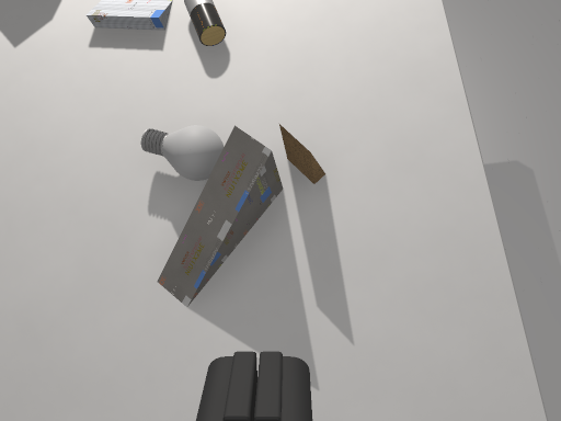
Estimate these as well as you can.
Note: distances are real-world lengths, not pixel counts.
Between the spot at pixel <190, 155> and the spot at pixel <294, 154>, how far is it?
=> approximately 104 mm
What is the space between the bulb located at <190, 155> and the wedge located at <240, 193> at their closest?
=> approximately 17 mm
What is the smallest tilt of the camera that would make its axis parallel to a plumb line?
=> approximately 19°
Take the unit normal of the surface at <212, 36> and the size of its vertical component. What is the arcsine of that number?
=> approximately 0°
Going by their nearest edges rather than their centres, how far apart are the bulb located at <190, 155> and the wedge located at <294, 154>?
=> approximately 64 mm
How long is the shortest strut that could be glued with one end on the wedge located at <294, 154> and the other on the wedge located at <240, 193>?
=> approximately 27 mm
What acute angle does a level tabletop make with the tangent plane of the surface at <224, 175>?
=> approximately 31°
